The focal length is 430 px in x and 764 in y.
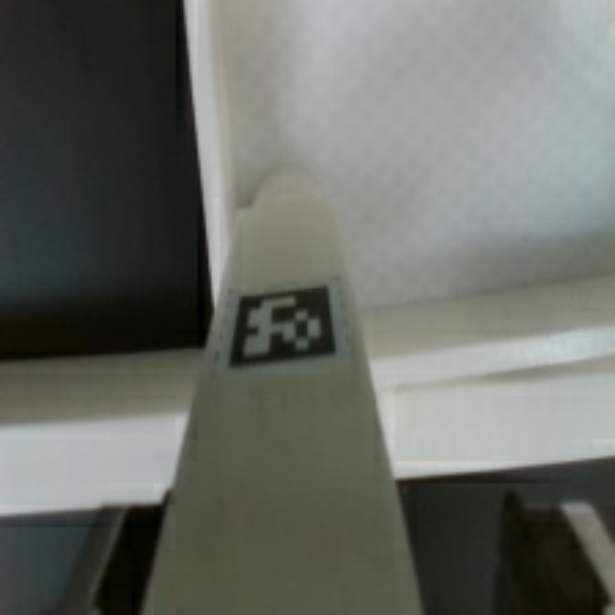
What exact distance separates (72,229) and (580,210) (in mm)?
197

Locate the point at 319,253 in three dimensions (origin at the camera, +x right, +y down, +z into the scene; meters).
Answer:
(0.002, -0.007, 0.113)

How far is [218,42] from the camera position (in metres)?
0.15

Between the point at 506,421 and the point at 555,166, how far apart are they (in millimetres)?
59

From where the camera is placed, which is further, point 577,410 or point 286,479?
point 577,410

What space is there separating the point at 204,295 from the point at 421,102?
0.09 meters

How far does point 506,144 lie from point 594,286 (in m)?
0.05

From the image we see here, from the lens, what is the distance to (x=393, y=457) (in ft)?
0.52

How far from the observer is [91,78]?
0.511 ft

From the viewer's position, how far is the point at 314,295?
9.7 cm

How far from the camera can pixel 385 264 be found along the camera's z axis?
173 millimetres

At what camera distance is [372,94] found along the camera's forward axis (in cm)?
15.9

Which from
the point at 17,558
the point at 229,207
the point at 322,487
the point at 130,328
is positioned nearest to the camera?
the point at 322,487

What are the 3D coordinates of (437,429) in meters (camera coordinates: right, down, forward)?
(0.046, 0.026, 0.158)

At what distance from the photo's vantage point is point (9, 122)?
0.16 meters

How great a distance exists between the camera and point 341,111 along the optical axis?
0.16 metres

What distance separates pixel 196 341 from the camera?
17.8 cm

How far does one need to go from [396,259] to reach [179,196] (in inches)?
3.37

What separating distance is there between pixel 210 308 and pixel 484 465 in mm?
111

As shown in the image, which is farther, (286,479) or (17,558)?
(17,558)

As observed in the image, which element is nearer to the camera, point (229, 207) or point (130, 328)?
point (229, 207)

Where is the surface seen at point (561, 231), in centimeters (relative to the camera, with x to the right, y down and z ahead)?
(9.9, -1.6, 17.3)

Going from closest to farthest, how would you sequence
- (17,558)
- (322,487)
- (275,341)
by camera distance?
(322,487) < (275,341) < (17,558)
